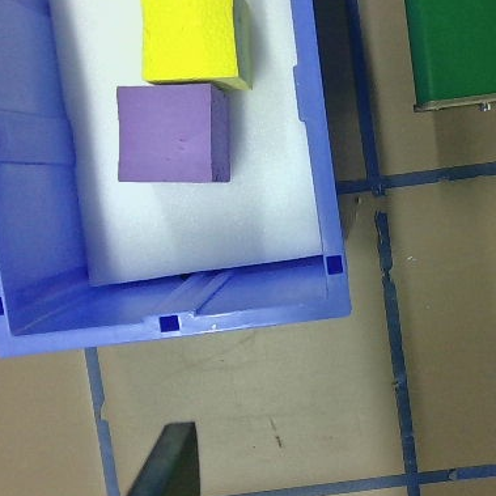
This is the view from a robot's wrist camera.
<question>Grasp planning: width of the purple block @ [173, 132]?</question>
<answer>7.3 cm</answer>
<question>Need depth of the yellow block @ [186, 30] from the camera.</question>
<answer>36.9 cm</answer>
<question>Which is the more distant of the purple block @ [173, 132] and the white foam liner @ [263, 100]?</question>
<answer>The white foam liner</answer>
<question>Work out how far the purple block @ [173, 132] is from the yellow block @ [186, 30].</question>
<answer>6.2 cm</answer>
